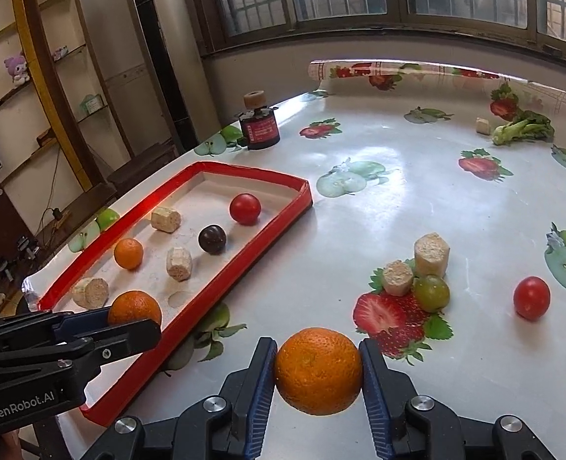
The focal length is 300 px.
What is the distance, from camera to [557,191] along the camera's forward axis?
25.9cm

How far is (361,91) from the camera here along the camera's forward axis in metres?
0.606

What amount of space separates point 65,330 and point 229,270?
13.7 cm

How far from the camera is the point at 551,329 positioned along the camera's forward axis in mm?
151

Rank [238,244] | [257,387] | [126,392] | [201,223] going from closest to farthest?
[257,387]
[126,392]
[238,244]
[201,223]

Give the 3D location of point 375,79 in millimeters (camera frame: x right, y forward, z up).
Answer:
(189, 586, 336)

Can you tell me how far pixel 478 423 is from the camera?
0.057 metres

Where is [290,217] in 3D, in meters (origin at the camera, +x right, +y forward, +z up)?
(0.007, 0.293, 0.012)

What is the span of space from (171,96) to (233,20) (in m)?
0.738

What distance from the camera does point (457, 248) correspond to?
234mm

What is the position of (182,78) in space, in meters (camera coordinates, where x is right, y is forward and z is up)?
(-0.663, 1.728, 0.993)

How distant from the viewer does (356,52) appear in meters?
1.279

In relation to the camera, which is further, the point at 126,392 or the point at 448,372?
the point at 126,392

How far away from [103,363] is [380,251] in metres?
0.225

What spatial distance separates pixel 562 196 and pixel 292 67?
1625 mm

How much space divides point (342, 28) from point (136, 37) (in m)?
1.414

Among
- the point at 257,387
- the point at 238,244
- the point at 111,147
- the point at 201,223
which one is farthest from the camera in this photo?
the point at 111,147

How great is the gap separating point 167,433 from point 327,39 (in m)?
1.660

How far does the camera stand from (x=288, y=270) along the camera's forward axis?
0.857 feet

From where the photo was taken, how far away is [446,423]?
0.056 metres

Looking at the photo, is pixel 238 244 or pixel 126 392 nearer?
pixel 126 392

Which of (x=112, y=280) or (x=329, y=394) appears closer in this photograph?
(x=329, y=394)

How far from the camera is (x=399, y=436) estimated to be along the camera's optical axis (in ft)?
0.193
